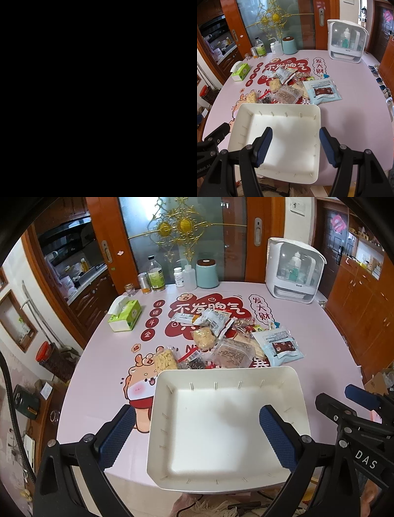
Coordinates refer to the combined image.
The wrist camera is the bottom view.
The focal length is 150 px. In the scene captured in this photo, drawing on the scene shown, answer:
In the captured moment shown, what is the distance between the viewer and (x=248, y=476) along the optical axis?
0.25 meters

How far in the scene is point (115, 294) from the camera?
1664 mm

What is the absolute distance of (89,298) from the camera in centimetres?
121.1

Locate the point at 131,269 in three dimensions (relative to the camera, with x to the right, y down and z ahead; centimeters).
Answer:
(-36.3, -52.6, 67.2)

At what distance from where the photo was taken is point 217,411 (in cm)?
34.8

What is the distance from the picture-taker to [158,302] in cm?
64.7

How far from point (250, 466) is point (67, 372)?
1.64 metres

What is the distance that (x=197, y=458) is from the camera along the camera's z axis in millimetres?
288

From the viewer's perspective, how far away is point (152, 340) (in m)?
0.51

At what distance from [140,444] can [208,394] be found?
0.699 feet

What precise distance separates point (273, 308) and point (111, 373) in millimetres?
679

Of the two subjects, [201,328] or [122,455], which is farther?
[201,328]

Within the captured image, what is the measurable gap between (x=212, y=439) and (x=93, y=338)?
629mm

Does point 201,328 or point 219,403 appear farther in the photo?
point 201,328

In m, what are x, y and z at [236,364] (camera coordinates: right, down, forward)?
(0.103, 0.002, 0.378)

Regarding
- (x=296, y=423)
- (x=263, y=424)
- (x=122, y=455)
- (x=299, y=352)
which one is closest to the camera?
(x=263, y=424)

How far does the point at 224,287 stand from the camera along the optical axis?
0.68m
